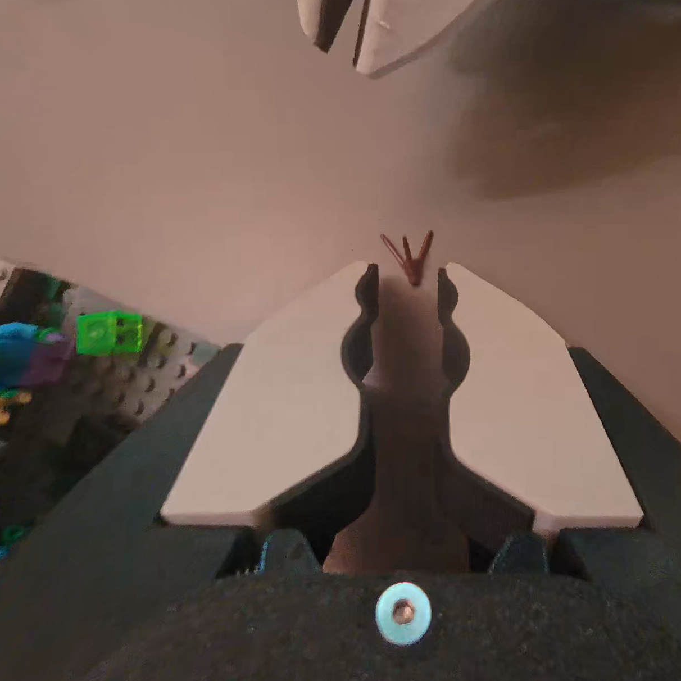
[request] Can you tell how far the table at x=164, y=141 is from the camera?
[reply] About 18 cm
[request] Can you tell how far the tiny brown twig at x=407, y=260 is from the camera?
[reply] About 15 cm
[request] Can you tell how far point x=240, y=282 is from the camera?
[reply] About 16 cm
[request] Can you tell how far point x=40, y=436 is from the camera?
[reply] About 17 cm
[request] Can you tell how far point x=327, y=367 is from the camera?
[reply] About 9 cm
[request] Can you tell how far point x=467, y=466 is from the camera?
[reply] About 7 cm
